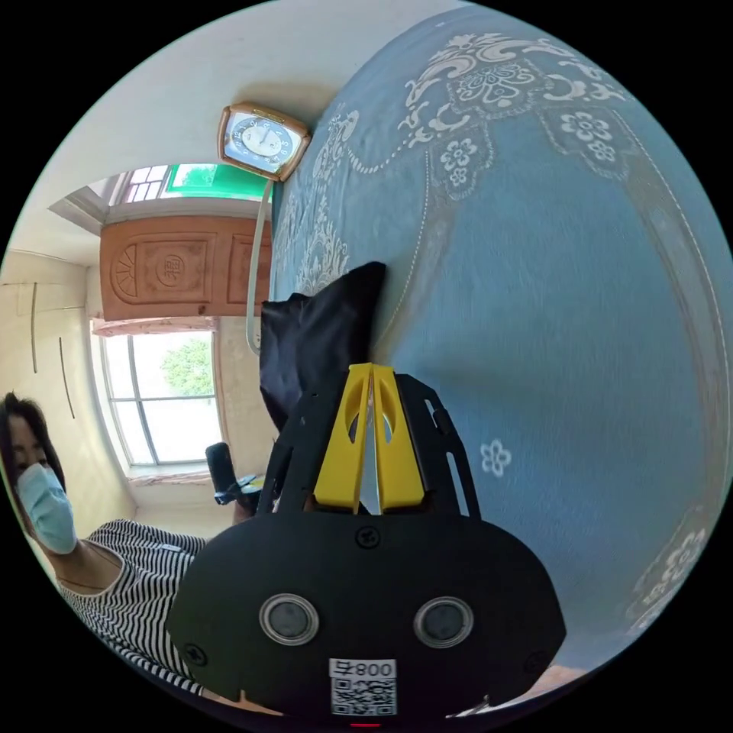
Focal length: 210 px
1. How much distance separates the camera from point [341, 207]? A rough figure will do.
~257 millimetres.
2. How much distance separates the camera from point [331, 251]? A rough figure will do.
~289 millimetres.
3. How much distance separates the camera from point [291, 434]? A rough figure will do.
~79 millimetres.
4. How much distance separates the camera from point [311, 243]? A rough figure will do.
~365 millimetres.
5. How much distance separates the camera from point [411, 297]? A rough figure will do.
~161 millimetres.
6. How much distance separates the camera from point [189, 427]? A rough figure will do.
~2387 millimetres.
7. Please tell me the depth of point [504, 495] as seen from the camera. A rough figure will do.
~98 millimetres.
